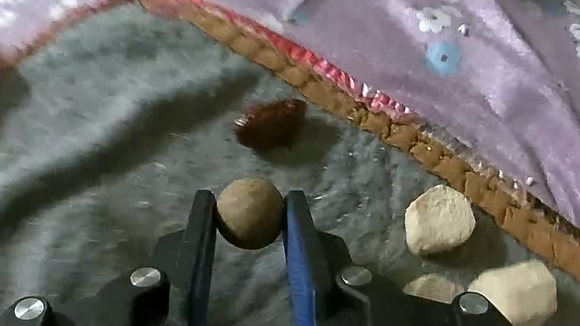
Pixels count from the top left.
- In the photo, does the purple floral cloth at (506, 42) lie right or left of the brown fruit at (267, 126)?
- Right.
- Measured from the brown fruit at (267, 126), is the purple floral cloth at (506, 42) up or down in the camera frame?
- Up.
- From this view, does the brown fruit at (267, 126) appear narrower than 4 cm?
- Yes.
